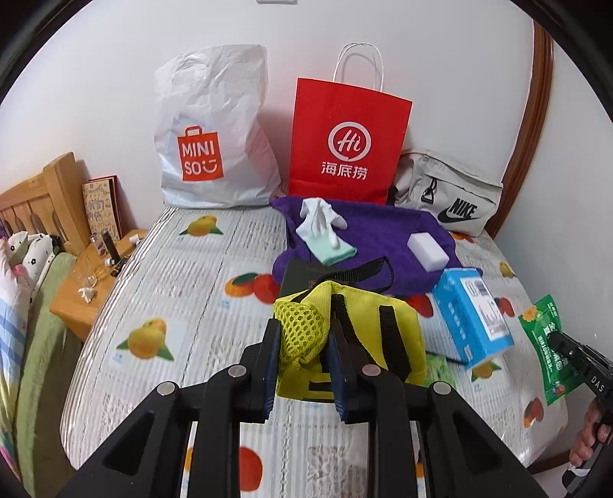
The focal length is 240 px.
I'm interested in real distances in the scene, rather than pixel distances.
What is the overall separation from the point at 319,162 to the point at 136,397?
1.657 ft

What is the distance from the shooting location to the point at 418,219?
0.491m

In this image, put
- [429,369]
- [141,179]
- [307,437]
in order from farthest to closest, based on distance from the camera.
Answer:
[141,179] → [429,369] → [307,437]

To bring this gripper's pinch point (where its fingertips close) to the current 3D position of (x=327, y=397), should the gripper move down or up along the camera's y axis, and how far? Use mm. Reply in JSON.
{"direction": "down", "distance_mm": 32}

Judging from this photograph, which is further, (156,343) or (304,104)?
(304,104)

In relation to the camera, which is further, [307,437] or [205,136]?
[205,136]

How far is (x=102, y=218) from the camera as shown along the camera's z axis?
561mm

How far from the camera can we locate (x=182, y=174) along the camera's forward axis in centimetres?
38.2

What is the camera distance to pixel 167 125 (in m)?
0.318

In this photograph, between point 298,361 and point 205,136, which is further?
point 205,136

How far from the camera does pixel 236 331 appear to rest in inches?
11.15

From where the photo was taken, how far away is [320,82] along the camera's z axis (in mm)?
333

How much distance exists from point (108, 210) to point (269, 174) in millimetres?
564

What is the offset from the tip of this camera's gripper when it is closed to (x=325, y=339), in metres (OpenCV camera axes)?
(0.011, 0.000, -0.022)

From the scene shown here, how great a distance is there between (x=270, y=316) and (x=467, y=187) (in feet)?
1.798

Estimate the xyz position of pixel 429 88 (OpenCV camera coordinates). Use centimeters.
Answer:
(32.1, -45.1, 40.4)

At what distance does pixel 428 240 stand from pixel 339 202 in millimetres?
199

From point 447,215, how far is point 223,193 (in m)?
0.513

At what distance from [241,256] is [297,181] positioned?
22.0 centimetres

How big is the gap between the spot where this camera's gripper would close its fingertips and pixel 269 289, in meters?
0.210

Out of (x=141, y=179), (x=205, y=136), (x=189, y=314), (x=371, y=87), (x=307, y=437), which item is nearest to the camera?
(x=307, y=437)

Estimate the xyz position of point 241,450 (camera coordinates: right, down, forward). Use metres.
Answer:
(-0.062, 0.189, 0.181)

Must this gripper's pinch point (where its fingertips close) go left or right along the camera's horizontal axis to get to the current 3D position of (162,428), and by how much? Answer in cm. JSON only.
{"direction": "left", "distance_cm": 3.9}

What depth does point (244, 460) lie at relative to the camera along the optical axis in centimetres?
17.3

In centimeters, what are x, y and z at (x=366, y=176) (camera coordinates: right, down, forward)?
(13.7, -19.2, 46.6)

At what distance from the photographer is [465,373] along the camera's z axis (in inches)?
10.28

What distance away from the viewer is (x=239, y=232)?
41.8 cm
